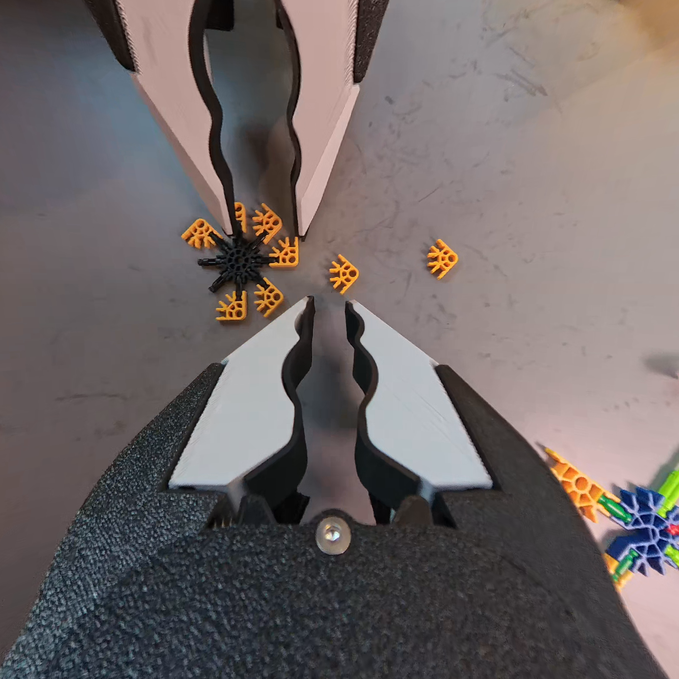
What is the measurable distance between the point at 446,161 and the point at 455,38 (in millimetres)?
66

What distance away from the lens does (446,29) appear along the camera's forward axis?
0.533 feet

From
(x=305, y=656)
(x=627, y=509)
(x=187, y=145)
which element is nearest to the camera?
(x=305, y=656)

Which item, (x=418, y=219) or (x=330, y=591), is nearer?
(x=330, y=591)

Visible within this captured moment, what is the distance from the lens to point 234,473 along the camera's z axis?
0.07 m

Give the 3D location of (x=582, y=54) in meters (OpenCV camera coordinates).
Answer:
(0.127, -0.149, 0.163)

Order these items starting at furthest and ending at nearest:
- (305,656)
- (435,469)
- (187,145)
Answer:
(187,145)
(435,469)
(305,656)

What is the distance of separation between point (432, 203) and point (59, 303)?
0.648 feet

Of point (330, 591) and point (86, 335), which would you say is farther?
point (86, 335)

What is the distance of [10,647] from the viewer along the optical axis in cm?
14.7

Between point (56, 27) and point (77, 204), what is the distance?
97mm

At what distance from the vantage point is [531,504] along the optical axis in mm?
62

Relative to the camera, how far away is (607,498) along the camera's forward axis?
0.15 m

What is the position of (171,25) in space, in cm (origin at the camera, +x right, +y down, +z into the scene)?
(-5.1, -9.6, 9.2)

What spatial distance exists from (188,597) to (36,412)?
169mm

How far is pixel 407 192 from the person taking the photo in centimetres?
16.0

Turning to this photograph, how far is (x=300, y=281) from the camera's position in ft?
0.52

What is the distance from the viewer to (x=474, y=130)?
16.1 cm

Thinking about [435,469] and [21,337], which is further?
[21,337]

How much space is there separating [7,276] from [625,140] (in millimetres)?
325

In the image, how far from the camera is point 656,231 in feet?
0.53

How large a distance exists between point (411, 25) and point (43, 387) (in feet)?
0.87

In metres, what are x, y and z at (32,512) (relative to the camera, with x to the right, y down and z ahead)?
(-0.152, 0.085, 0.150)
